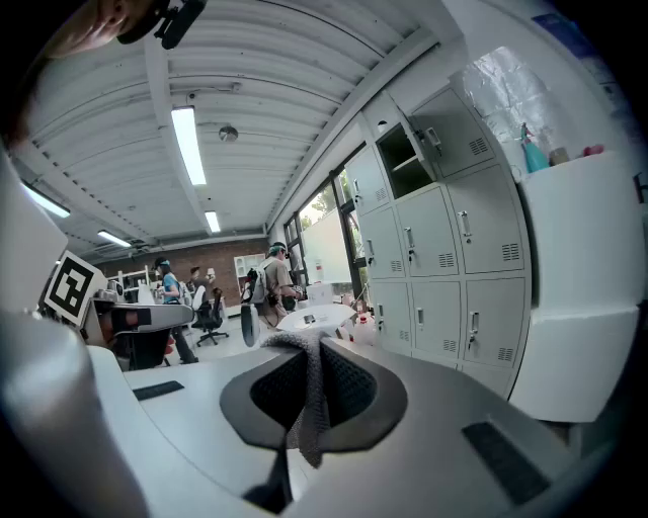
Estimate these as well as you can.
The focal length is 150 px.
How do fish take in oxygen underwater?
Most fish use their gills to take in oxygen from the water.

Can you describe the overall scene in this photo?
This is a wide, fisheye view of an indoor workspace with a white ribbed ceiling and long bright lights. A bank of grey lockers stands on the right, and several people are standing among tables and chairs in the background. Part of a gripper is visible in the foreground, with a grey cloth between its jaws.

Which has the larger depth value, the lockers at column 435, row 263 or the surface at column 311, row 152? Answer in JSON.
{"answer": "surface at column 311, row 152"}

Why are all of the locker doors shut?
They aren't all shut, as one of the upper lockers is open.

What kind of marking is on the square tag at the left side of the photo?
A blocky black and white pattern

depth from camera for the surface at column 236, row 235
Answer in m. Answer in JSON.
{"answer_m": 4.43}

